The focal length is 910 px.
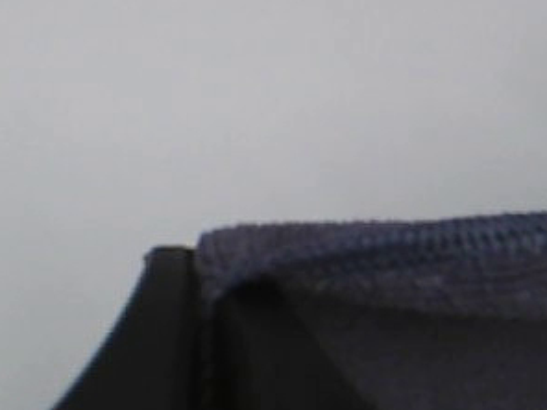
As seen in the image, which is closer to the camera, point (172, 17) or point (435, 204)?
point (435, 204)

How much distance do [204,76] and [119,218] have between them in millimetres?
135

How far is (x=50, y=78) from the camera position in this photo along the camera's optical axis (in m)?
0.610

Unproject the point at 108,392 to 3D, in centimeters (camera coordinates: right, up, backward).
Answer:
(-1.5, -1.7, -8.5)

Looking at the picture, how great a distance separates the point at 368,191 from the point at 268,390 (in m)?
0.492

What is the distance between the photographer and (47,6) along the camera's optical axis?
0.659 m

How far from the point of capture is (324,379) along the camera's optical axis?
0.089 meters

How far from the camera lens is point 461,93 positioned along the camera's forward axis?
0.639 metres

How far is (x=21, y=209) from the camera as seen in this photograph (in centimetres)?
53.6

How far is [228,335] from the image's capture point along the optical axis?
0.096 m

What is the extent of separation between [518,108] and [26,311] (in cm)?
35.2

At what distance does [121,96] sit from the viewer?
1.984 feet

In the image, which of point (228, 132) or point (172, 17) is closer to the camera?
point (228, 132)

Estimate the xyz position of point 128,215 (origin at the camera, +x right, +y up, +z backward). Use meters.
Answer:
(-0.086, -0.006, -0.541)

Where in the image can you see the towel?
[534, 289]

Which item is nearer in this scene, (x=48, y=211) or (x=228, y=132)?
(x=48, y=211)

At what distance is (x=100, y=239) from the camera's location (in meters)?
0.529

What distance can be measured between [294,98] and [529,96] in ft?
0.533
